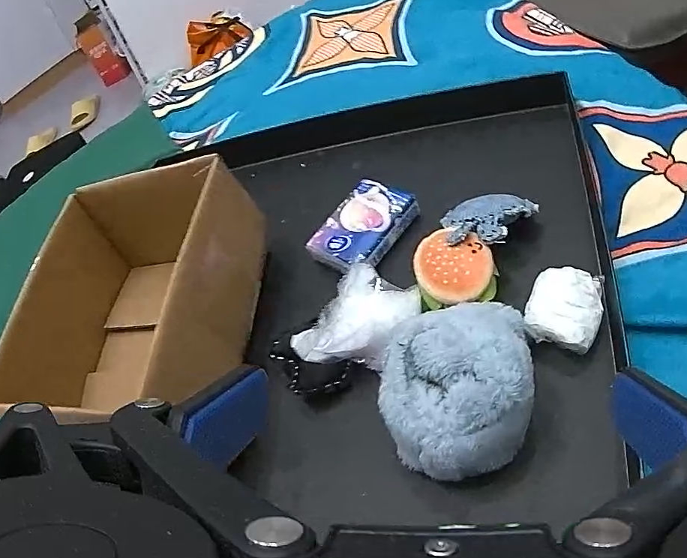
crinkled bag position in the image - [358, 316]
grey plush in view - True
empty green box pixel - Not in view
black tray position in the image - [500, 132]
